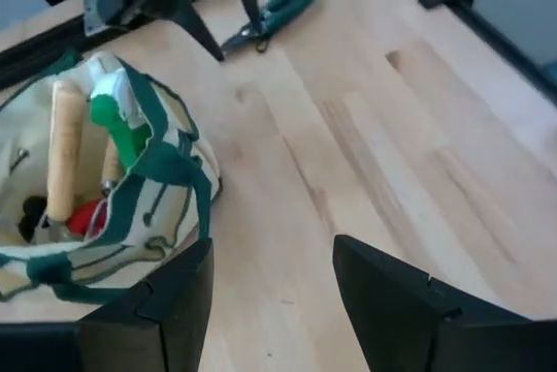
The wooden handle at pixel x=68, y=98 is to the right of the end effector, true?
nope
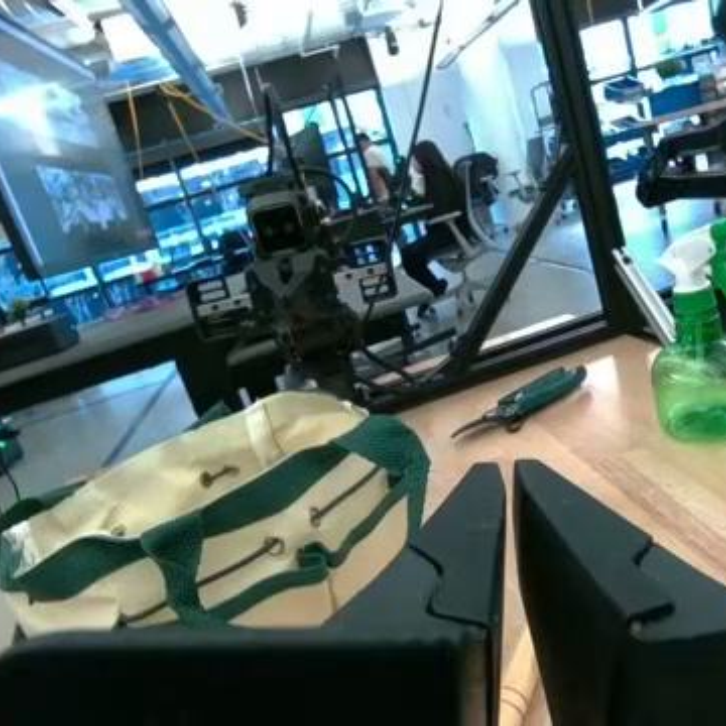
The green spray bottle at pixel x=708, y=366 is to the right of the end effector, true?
yep
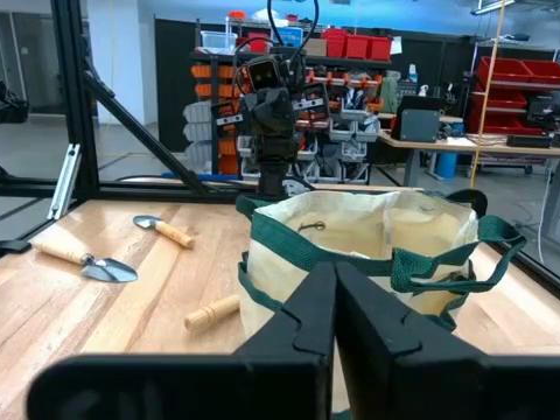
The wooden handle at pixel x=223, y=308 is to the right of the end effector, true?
nope
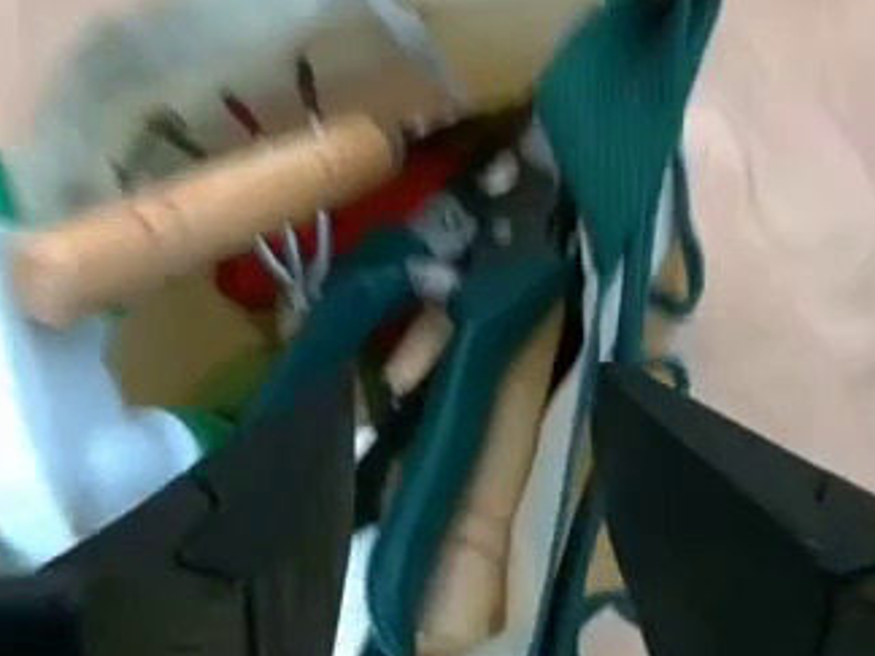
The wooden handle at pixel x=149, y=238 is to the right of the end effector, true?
nope
